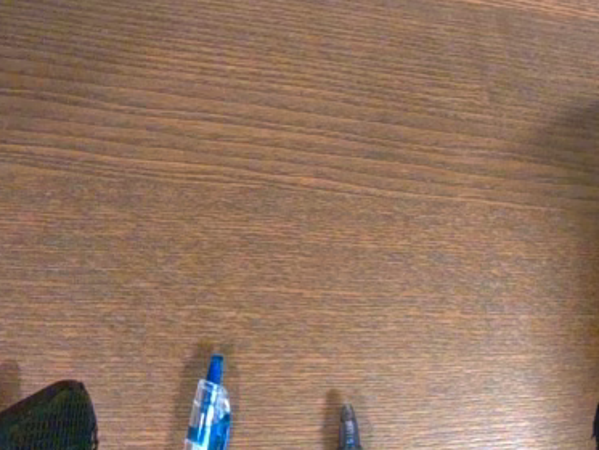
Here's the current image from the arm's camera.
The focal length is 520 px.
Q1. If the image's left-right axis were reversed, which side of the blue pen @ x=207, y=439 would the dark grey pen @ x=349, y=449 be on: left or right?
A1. left

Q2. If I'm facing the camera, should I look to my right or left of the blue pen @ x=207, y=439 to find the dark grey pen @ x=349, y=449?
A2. left

